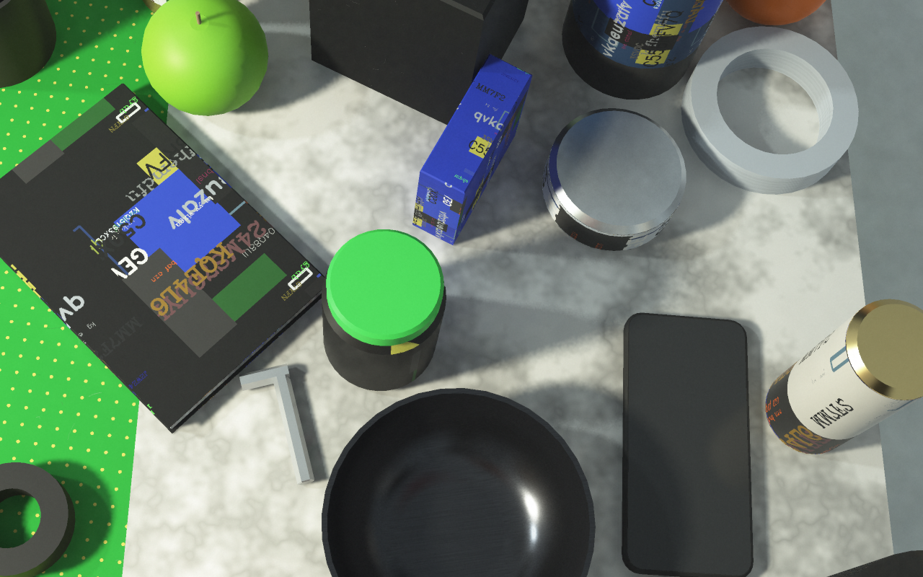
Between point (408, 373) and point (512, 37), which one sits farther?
point (512, 37)

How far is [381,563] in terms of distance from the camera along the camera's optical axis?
68.1 cm

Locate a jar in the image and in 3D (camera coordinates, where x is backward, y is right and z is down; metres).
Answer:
(382, 309), at (-0.636, -0.041, 0.011)

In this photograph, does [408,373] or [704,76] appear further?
[704,76]

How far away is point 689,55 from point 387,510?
337 millimetres

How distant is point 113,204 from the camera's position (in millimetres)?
732

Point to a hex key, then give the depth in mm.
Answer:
[287,415], 704 mm

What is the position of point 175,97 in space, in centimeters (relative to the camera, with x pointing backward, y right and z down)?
(-73.0, -16.9, -11.3)

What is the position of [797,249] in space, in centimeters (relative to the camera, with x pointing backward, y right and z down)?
(-77.9, 21.2, -2.5)

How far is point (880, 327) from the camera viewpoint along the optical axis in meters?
0.62

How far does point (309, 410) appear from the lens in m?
0.71

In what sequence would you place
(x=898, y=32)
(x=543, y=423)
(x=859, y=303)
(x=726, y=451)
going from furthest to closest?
(x=898, y=32) > (x=859, y=303) > (x=726, y=451) > (x=543, y=423)

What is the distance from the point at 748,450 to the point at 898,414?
776 mm

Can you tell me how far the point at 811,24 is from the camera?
0.84 m

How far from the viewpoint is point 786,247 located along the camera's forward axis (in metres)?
0.78

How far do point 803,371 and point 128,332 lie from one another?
0.38 m

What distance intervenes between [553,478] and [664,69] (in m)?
0.27

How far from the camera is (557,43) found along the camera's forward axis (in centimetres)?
81.4

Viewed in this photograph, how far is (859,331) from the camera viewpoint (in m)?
0.62
